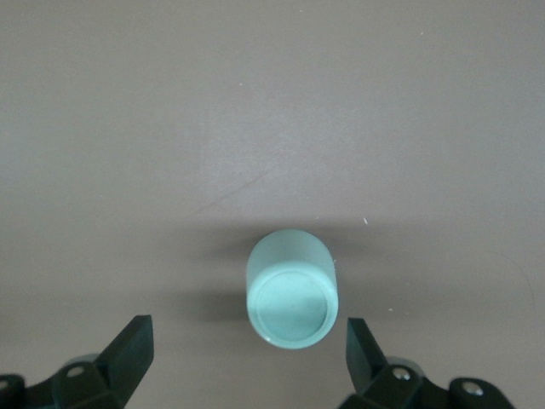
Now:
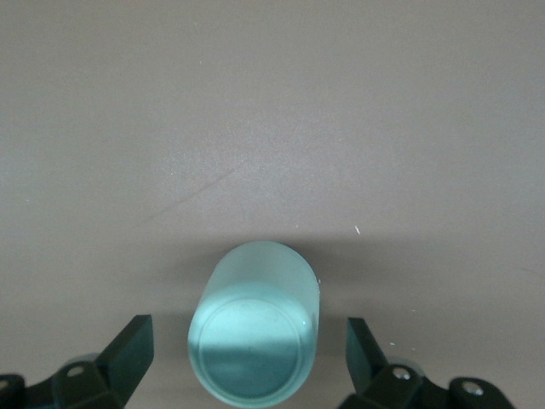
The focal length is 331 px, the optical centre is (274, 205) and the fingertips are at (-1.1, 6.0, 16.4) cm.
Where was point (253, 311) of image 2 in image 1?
[295, 281]
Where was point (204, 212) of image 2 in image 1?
[244, 206]
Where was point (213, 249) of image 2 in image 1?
[250, 235]
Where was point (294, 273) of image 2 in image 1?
[320, 254]
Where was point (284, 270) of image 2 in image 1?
[314, 252]
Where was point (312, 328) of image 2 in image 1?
[336, 293]
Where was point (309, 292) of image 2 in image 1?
[331, 269]
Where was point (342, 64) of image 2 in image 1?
[356, 86]
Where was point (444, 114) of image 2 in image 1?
[437, 128]
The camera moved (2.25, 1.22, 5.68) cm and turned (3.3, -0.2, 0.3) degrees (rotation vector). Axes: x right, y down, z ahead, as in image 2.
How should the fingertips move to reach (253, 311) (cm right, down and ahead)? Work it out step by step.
Match in image 1: (295, 281)
Lens distortion: small
Without the rotation = (295, 281) rotated by (-3.3, 0.2, -0.3) degrees = (297, 301)
Disparity in x = 297 - 253 = 44 px
Pixels from centre = 297 - 274 = 23 px
Depth = (focal length × move right - pixels from centre × move ahead) / disparity = (331 × 2.25 - 23 × 5.68) / 44 = (744.75 - 130.64) / 44 = 614.11 / 44 = 14.0 cm
Right of the camera = (x - centre x) × depth / focal length = (253 - 274) × 14.0 / 331 = -0.9 cm
Down from the camera = (y - centre y) × depth / focal length = (311 - 205) × 14.0 / 331 = 4.5 cm
From the fingertips = (right, down, depth) - fingertips = (-0.9, 4.5, 14.0) - (-1.1, 6.0, 16.4) = (0.2, -1.5, -2.4) cm
Between the fingers? maybe
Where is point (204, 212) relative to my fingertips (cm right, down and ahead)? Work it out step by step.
Match in image 1: (244, 206)
Lens distortion: small
Without the rotation = (244, 206) rotated by (-3.3, 0.2, -0.3) degrees = (245, 225)
Disparity in x = 245 - 204 = 41 px
Pixels from centre = 245 - 274 = -29 px
Depth = (focal length × move right - pixels from centre × move ahead) / disparity = (331 × 2.25 - (-29) × 5.68) / 41 = (744.75 - (-164.72)) / 41 = 909.47 / 41 = 22.2 cm
Right of the camera = (x - centre x) × depth / focal length = (204 - 274) × 22.2 / 331 = -4.7 cm
Down from the camera = (y - centre y) × depth / focal length = (212 - 205) × 22.2 / 331 = 0.5 cm
From the fingertips = (right, down, depth) - fingertips = (-4.7, 0.5, 22.2) - (-1.1, 6.0, 16.4) = (-3.6, -5.5, 5.8) cm
Between the fingers? no
